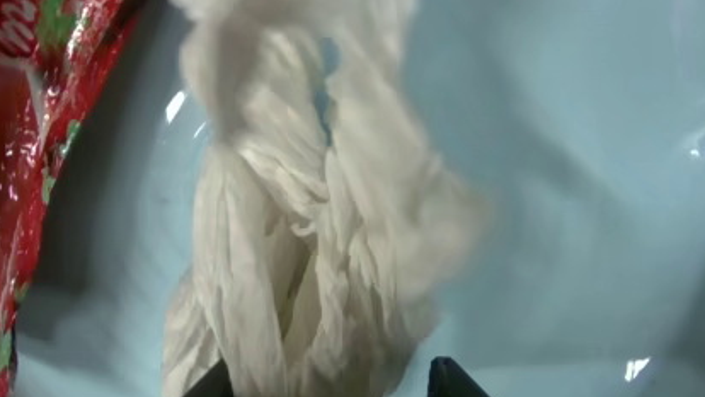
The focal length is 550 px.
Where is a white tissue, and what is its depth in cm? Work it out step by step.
Position in the image: (336, 217)
Edges: (199, 181), (454, 178)
Apparent size = √((454 − 199)² + (181 − 178)²) = 255 px
True size ≈ 4.4 cm
Depth = focal length × true size ÷ apparent size = 550 × 4.4 ÷ 255 = 9.5 cm
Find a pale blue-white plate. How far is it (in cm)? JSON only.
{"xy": [646, 69], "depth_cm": 8.3}
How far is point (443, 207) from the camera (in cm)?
9.2
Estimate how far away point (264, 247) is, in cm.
9.0
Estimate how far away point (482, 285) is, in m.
0.10
